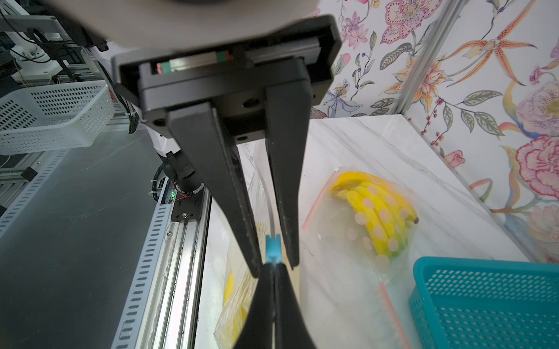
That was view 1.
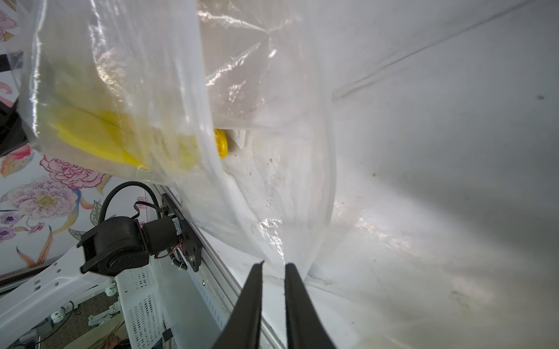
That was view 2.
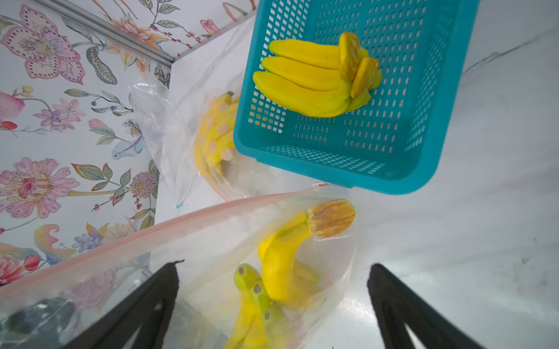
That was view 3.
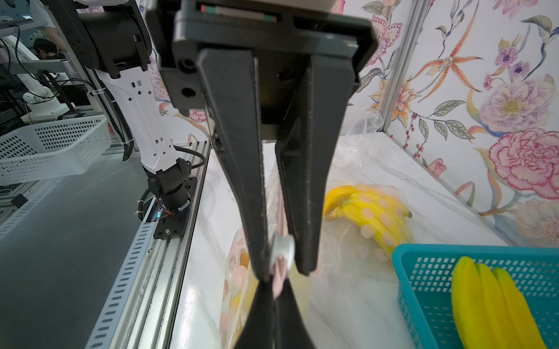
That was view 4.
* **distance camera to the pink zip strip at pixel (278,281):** 79 mm
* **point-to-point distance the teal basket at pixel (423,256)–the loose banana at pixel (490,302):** 86 mm
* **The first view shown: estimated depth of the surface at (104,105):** 685 mm
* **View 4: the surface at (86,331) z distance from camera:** 339 mm
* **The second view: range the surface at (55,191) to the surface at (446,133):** 815 mm
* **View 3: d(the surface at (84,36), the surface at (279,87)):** 710 mm
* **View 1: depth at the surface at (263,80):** 78 mm
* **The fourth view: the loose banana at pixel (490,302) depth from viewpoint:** 279 mm
